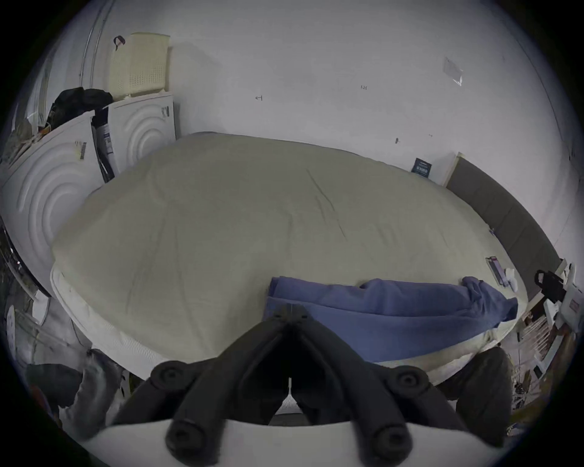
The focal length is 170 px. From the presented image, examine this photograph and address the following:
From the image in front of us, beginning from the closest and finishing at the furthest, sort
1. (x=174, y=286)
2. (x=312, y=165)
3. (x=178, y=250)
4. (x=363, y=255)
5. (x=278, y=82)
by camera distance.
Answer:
(x=174, y=286) < (x=178, y=250) < (x=363, y=255) < (x=312, y=165) < (x=278, y=82)

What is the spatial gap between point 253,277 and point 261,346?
0.200 metres

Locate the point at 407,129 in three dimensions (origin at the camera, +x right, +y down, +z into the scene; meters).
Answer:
(0.804, -0.734, 0.887)

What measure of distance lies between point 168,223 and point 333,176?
0.544 metres

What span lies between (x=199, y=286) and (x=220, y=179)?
1.135 feet

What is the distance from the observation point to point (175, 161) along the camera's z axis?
54.7cm

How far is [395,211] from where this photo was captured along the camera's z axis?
49.2 cm

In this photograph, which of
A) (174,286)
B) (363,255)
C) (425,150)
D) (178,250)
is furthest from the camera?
(425,150)

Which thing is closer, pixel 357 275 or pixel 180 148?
pixel 357 275

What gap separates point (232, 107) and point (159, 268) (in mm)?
1135

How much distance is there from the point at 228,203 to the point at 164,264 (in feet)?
0.658

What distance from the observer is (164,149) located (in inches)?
26.34

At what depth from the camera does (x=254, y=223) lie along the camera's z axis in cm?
34.7

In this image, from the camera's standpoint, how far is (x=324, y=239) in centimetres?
34.4

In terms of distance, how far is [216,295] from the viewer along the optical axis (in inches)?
8.96

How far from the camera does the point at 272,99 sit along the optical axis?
867mm

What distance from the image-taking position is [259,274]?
0.266 meters

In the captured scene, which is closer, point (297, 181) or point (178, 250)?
point (178, 250)

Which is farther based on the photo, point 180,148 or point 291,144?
point 291,144

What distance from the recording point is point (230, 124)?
978 millimetres

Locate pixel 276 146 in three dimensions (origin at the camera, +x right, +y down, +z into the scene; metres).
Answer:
(-0.083, -0.457, 0.824)

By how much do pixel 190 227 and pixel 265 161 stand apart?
0.412 meters

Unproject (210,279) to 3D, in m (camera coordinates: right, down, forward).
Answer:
(-0.127, 0.071, 0.243)
